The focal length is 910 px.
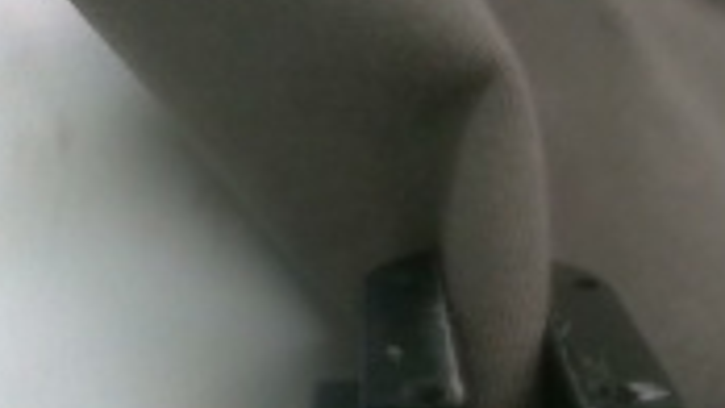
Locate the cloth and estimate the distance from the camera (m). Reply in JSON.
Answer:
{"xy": [502, 222], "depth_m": 0.096}

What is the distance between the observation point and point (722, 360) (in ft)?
0.423

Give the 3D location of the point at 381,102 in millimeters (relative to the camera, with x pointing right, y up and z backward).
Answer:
(2, 11, -104)

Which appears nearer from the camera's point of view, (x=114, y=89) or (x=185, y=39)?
(x=185, y=39)

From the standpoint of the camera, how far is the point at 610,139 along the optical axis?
164mm

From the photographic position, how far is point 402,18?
0.331ft

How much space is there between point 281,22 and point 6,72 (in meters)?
0.063

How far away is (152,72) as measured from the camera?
0.370 ft

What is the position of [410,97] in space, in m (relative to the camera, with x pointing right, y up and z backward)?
(0.005, 0.012, -0.104)

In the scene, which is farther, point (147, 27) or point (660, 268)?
point (660, 268)

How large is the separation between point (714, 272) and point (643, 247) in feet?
0.040

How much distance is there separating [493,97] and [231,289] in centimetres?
4.6

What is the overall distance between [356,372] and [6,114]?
0.067 metres

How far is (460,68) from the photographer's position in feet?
0.334

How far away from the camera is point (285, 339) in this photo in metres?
0.122

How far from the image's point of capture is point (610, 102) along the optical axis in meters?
0.170

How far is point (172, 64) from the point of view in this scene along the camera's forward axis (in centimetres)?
10.9

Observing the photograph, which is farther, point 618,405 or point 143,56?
point 143,56
